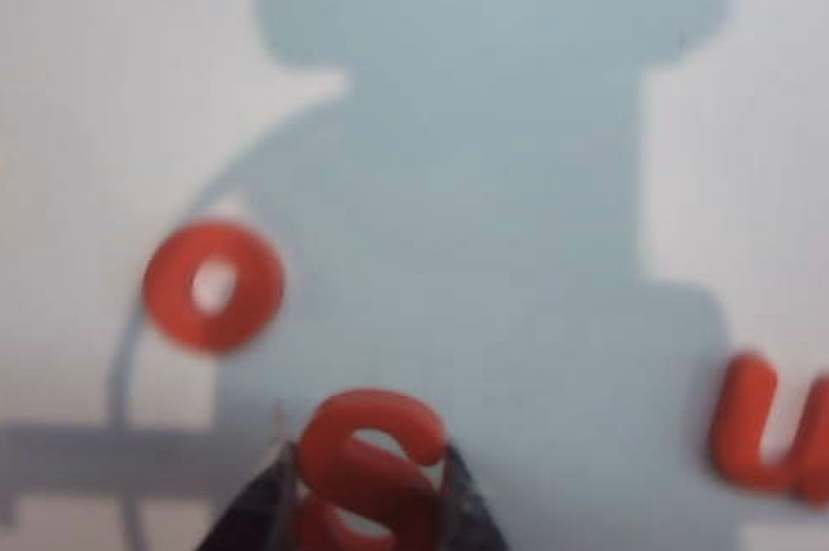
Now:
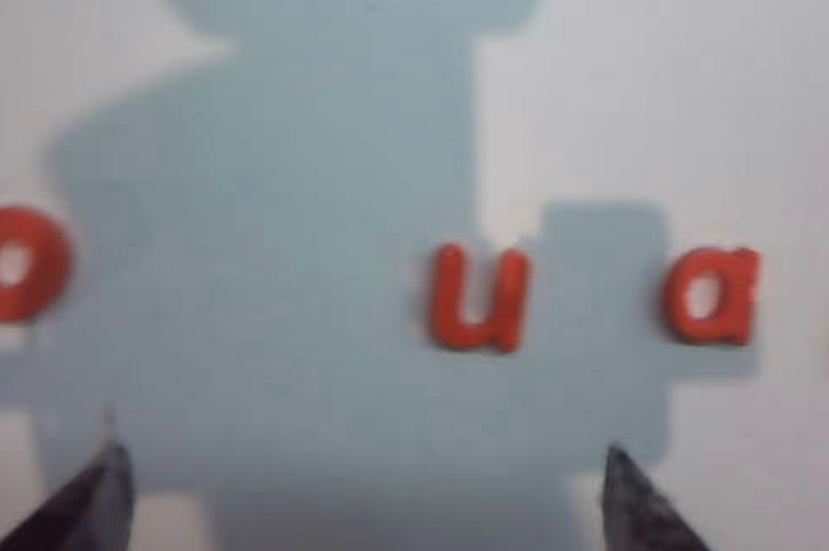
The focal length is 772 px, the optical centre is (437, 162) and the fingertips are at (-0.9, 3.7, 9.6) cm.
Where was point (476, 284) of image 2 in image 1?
[781, 412]
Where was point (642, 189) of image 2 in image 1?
out of view
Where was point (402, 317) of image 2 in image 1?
[678, 434]
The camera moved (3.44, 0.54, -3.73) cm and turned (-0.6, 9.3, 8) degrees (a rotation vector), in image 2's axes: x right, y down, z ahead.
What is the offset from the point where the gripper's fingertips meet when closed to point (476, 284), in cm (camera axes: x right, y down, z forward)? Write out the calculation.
In image 1: (781, 412)
Lens distortion: small
Without the rotation = (781, 412) rotated by (0.6, -9.3, -8) degrees = (668, 350)
Shift in x = 668 − 476 = 192 px
Pixels from centre = 668 − 437 = 231 px
Depth = (focal length × move right − pixels from centre × move ahead) / shift = (772 × 3.44 − 231 × (-3.73)) / 192 = (2655.68 − (-861.63)) / 192 = 3517.31 / 192 = 18.3 cm
Right of the camera = (x − centre x) × depth / focal length = (476 − 437) × 18.3 / 772 = 0.9 cm
Down from the camera = (y − centre y) × depth / focal length = (284 − 162) × 18.3 / 772 = 2.9 cm
Offset = (right, down, depth) − fingertips = (0.9, 2.9, 18.3) − (-0.9, 3.7, 9.6) = (1.8, -0.8, 8.7) cm
Between the fingers? no
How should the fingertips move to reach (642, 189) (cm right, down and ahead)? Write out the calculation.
In image 1: out of view, so can't triangulate
Depth ≈ 18.7 cm
Right of the camera = (x − centre x) × depth / focal length = (642 − 437) × 18.7 / 772 = 5.0 cm
Down from the camera = (y − centre y) × depth / focal length = (189 − 162) × 18.7 / 772 = 0.7 cm
Offset = (right, down, depth) − fingertips = (5.0, 0.7, 18.7) − (-0.9, 3.7, 9.6) = (5.9, -3.0, 9.1) cm
Between the fingers? no
